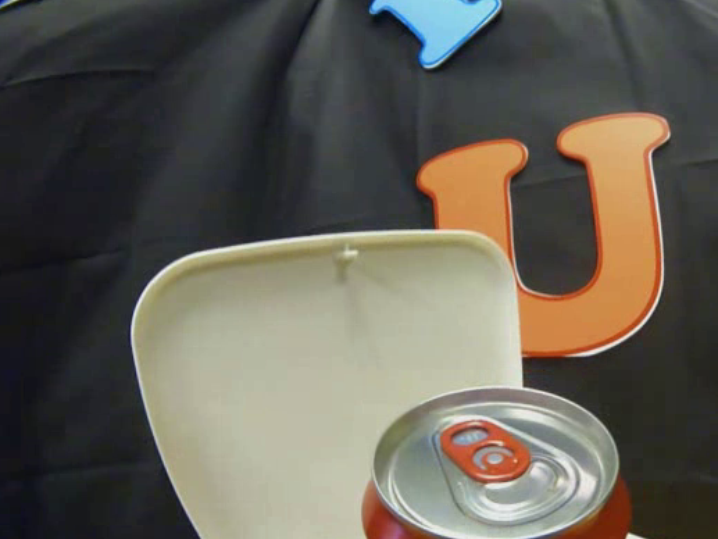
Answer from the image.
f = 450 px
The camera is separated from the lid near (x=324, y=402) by 7.8 in.
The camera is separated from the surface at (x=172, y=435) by 6.7 in.
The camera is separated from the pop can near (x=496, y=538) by 2.6 in.
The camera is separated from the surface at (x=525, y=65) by 20.0 in.
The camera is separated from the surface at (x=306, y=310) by 7.7 in.
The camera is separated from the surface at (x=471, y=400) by 4.0 in.
